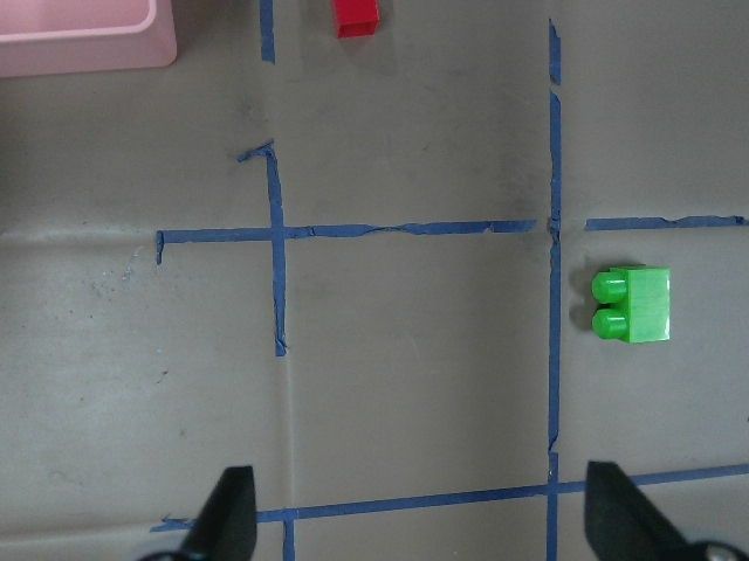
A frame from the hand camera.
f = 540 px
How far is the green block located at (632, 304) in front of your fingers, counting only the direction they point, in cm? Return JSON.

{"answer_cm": 29.7}

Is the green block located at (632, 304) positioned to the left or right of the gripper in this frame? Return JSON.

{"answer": "right"}

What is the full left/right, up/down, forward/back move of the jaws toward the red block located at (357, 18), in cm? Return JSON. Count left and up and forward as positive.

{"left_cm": 2.7, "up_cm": 22.4, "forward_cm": 26.8}

